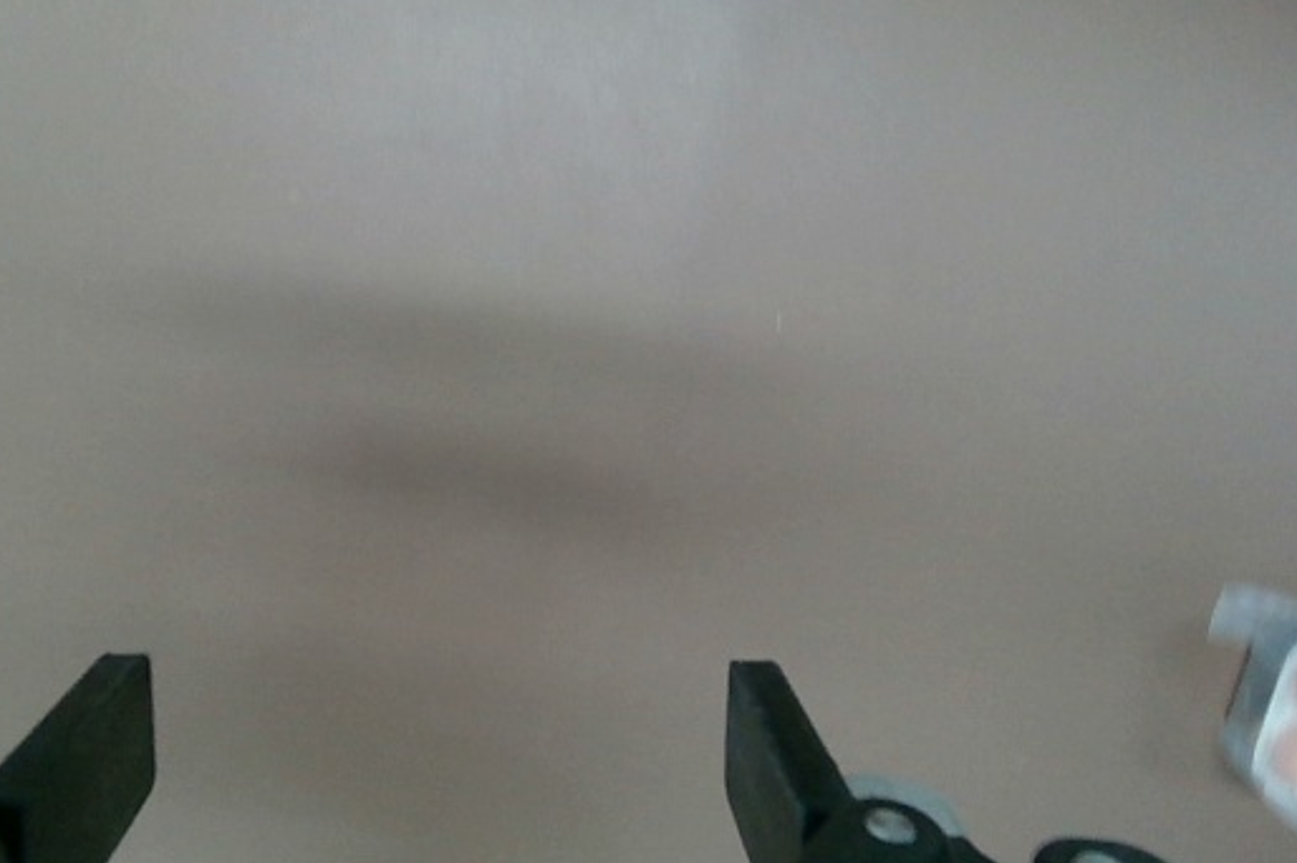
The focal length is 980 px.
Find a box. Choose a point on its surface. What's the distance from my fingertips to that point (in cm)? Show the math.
Where the fingertips would meet: at (443, 680), depth ≈ 16.4 cm
Box: at (1262, 687), depth ≈ 55.6 cm
Ahead = object depth − fingertip depth = 55.6 − 16.4 = 39.2 cm
Right of the fingertips ≈ 44.4 cm
Down from the fingertips ≈ 15.3 cm
Distance = √(ahead² + right² + down²) = √(39.2² + 44.4² + 15.3²) = 61.2 cm
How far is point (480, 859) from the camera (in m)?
0.60
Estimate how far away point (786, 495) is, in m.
0.56
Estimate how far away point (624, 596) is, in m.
0.57
